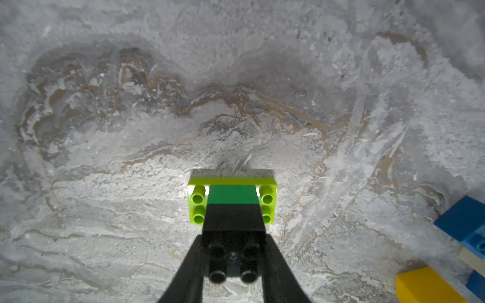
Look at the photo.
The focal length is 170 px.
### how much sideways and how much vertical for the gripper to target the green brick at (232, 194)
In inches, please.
Left: 0.1 inches and up: 0.5 inches

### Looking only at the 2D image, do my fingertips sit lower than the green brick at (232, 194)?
Yes

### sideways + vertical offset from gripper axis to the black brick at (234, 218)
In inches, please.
Left: 0.1 inches and up: 0.6 inches

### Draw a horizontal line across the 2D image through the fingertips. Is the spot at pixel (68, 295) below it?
Yes

